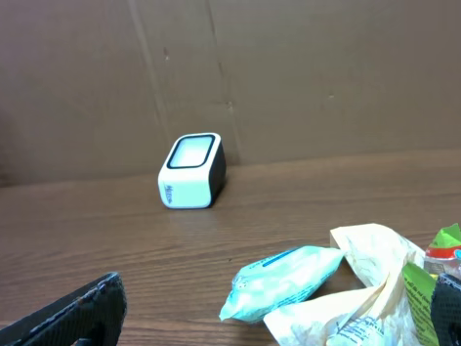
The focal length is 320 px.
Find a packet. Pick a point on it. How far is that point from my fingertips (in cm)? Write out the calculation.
Where the fingertips would meet: at (275, 291), depth ≈ 9.5 cm
Packet: at (275, 282), depth ≈ 28.5 cm
Forward = object depth - fingertip depth = 28.5 - 9.5 = 19.0 cm
Right of the fingertips ≈ 0.0 cm
Down from the fingertips ≈ 6.3 cm
Distance = sqrt(forward^2 + right^2 + down^2) = sqrt(19.0^2 + 0.0^2 + 6.3^2) = 20.0 cm
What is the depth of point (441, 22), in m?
0.511
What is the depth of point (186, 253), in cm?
41.9
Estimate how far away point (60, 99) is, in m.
0.653
